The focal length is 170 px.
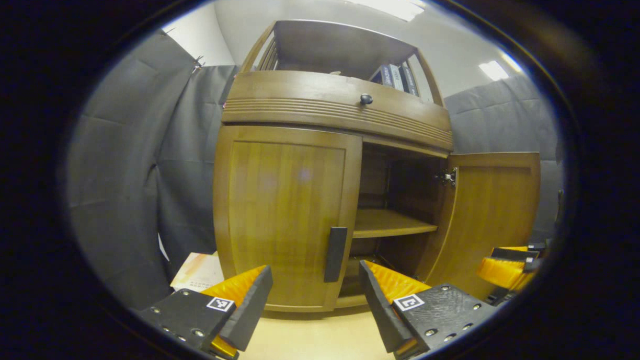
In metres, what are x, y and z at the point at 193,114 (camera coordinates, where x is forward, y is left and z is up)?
(0.709, 0.743, 0.450)

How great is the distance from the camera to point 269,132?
310 millimetres

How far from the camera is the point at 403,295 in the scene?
0.246 ft

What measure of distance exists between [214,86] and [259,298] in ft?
4.001

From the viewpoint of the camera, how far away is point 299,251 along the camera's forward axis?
0.330m

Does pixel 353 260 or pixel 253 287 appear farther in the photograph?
pixel 353 260

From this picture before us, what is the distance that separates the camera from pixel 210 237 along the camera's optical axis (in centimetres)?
74.3

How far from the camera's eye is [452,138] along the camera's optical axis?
36.1cm

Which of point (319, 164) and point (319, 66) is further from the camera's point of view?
point (319, 66)

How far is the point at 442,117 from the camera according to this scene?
0.359 meters

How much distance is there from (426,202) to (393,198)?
0.768 ft

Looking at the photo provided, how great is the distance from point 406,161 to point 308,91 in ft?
1.624

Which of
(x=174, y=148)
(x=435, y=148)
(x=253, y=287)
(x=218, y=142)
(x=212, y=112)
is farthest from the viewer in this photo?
(x=212, y=112)

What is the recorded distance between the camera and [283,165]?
1.042 feet

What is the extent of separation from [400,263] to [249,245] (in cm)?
57.5

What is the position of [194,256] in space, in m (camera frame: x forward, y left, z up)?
(0.488, 0.532, -0.368)

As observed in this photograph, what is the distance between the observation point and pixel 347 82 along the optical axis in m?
0.336

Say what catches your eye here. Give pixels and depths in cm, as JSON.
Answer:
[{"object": "shoe cabinet", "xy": [335, 110], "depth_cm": 33.1}]
